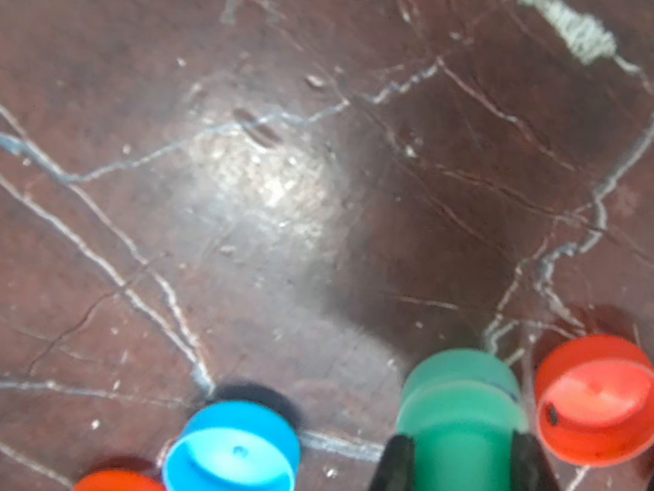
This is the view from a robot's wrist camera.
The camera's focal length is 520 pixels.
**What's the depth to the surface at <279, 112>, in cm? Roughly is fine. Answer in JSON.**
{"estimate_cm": 9}

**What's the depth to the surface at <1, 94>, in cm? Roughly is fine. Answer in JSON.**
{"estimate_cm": 10}

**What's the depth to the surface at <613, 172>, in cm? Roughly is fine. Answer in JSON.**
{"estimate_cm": 8}

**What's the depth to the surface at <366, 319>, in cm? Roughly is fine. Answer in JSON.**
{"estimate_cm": 11}

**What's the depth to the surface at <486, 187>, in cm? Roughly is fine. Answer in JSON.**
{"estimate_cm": 9}

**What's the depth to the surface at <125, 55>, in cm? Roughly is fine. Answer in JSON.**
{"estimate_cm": 9}

